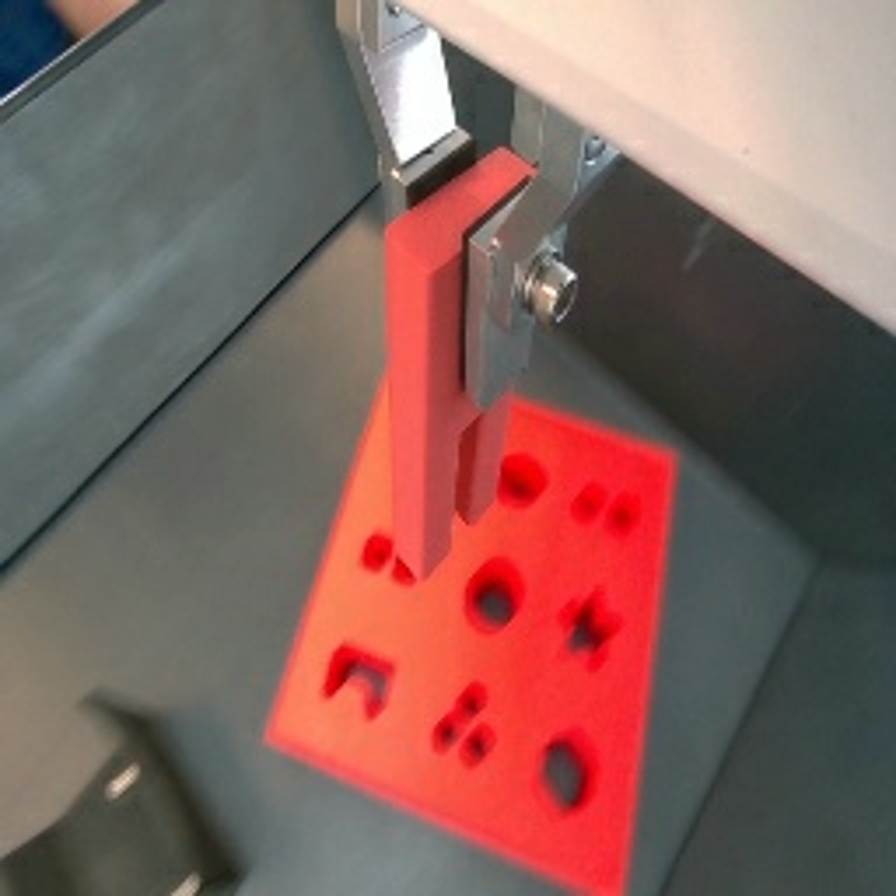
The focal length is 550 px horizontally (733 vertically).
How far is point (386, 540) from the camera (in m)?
0.401
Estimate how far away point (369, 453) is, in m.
0.423
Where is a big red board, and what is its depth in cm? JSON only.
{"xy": [498, 698], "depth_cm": 35.6}
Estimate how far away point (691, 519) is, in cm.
44.2
